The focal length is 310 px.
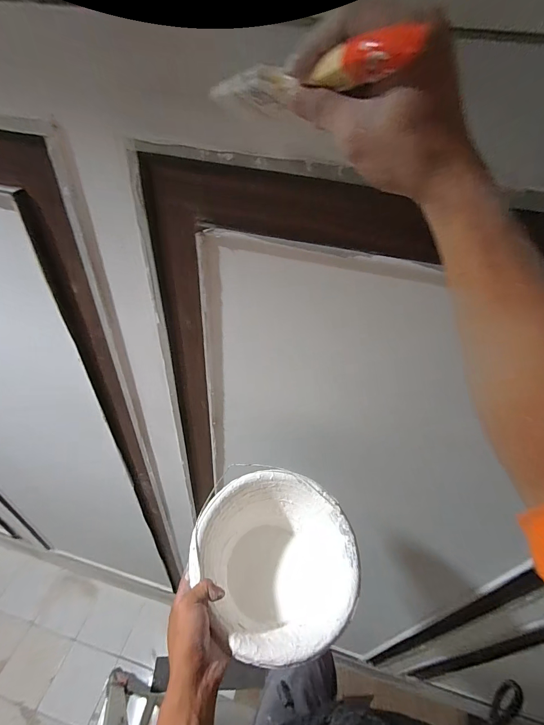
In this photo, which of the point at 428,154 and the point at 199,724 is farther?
the point at 199,724

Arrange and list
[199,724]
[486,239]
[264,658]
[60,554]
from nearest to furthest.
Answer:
[486,239]
[199,724]
[264,658]
[60,554]

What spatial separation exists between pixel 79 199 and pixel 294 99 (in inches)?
14.07

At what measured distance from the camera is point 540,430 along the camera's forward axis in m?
0.215

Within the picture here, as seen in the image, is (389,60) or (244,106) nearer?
(389,60)

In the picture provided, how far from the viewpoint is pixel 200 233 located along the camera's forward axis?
0.423m

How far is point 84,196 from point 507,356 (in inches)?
21.22

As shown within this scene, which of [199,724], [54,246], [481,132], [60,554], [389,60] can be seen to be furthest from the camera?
[60,554]

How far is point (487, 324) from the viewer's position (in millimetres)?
233

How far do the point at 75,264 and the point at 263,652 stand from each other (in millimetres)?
635

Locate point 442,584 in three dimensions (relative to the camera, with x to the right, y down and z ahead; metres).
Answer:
(0.507, 0.659, 0.933)

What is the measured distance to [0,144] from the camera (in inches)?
16.69

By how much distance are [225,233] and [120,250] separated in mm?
206

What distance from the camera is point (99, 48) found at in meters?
0.371

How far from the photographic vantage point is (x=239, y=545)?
61.8 centimetres

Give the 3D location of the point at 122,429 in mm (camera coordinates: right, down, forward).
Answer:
(-388, 173, 816)

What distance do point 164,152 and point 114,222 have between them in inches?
6.12

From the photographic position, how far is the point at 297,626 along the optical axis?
1.558 ft

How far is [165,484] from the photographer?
3.142 ft

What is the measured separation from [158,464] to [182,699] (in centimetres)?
59.9

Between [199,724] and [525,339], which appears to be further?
[199,724]

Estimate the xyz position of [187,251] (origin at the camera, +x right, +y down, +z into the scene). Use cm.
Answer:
(-12.9, -16.9, 47.9)

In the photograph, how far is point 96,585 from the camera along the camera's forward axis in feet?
7.137
